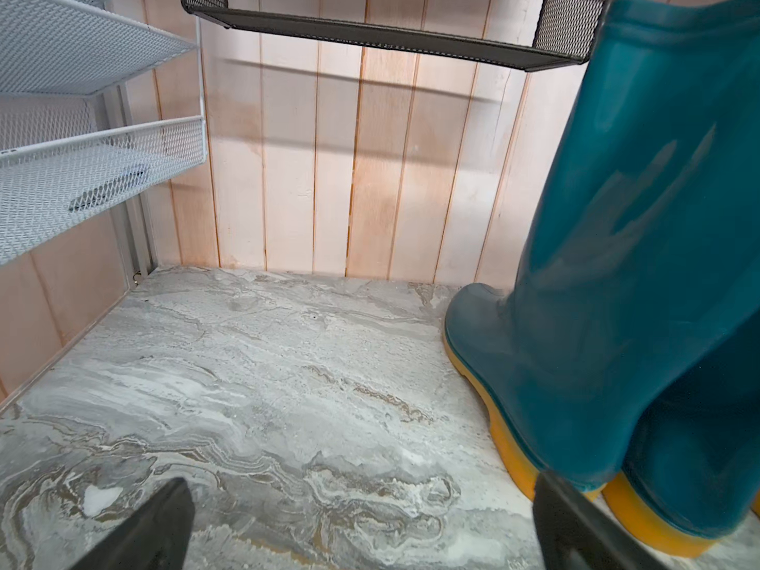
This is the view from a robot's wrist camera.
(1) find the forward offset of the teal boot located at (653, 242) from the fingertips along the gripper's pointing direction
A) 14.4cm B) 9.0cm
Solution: B
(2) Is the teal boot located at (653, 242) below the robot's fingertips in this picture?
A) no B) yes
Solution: A
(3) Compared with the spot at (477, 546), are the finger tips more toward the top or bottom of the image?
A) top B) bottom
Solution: A
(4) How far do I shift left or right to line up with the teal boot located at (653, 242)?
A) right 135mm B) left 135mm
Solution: A
